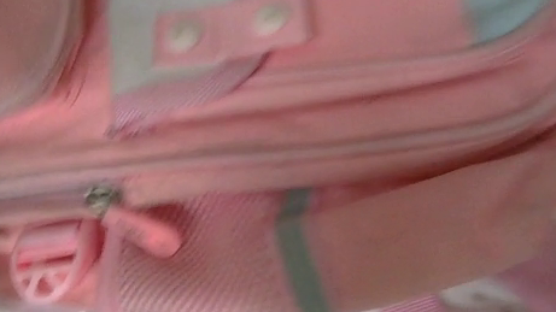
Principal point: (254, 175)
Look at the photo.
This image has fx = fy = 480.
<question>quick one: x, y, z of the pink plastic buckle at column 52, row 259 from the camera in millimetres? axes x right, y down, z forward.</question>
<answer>[-79, 33, 186]</answer>
